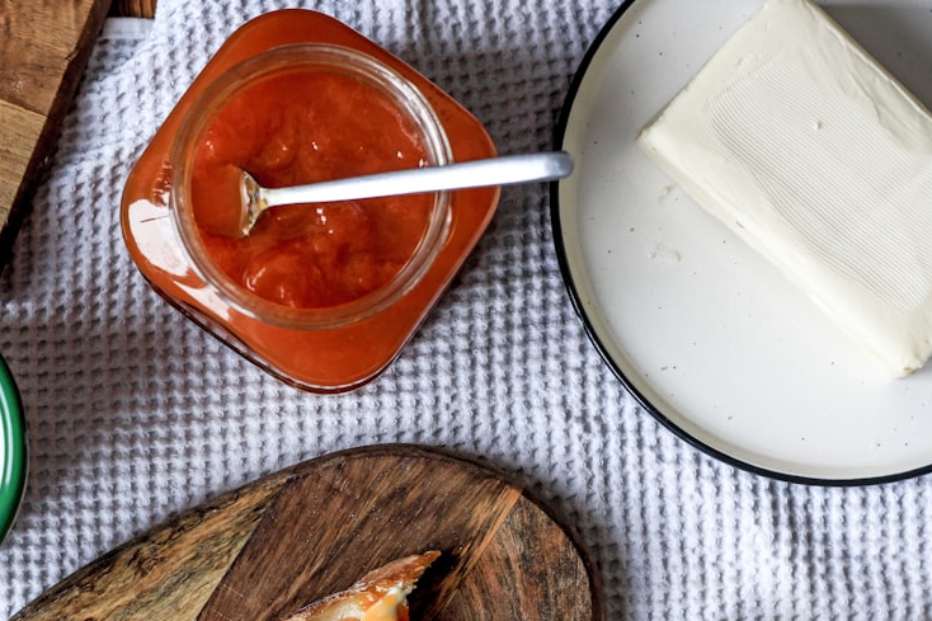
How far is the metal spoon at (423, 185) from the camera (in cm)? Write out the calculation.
Edges: (240, 196), (571, 173)
Actual size parallel to the image plane ≈ 9.0 cm
Size in pixels = √((571 - 240)² + (196 - 173)²) = 332 px
Focal length ≈ 2400 px
Distance = focal length × actual size / size in pixels = 2400 × 9.0 / 332 = 65.1 cm
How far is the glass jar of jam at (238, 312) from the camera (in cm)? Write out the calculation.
Edges: (409, 64), (214, 335)
Actual size parallel to the image plane ≈ 9.4 cm
Size in pixels = √((409 - 214)² + (335 - 64)²) = 334 px
Distance = focal length × actual size / size in pixels = 2400 × 9.4 / 334 = 67.5 cm
